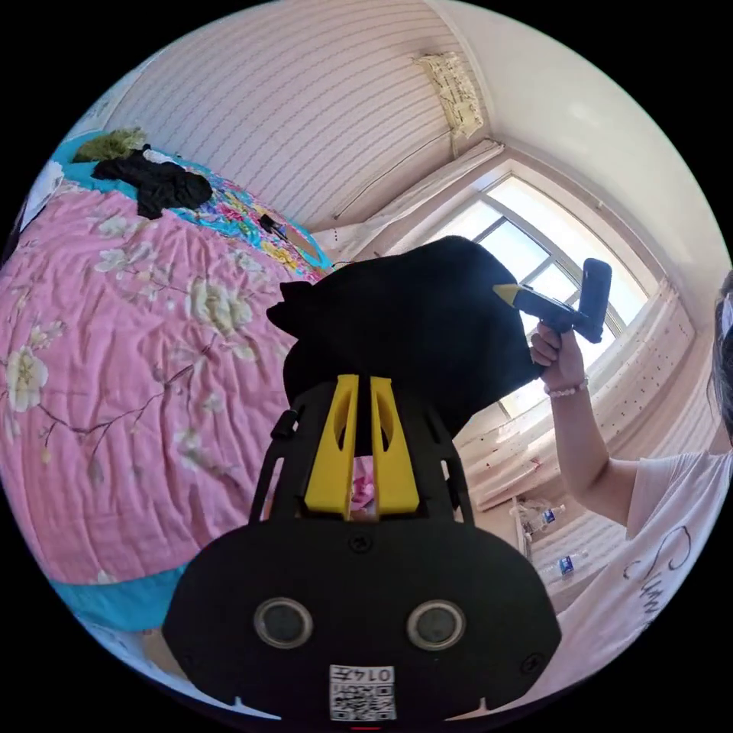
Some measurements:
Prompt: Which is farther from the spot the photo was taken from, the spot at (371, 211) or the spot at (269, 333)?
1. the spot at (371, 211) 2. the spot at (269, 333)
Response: 1.

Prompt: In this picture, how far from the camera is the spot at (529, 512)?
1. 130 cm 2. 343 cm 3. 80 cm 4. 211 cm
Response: 3.

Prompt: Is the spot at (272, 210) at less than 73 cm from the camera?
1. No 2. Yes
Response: 1.

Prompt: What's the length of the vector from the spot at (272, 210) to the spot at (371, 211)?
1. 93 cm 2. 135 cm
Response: 1.

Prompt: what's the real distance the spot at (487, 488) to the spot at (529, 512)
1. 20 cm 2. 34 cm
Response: 2.

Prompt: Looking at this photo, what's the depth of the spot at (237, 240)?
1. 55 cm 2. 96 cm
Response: 1.

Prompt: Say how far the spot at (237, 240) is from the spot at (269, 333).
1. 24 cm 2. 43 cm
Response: 2.

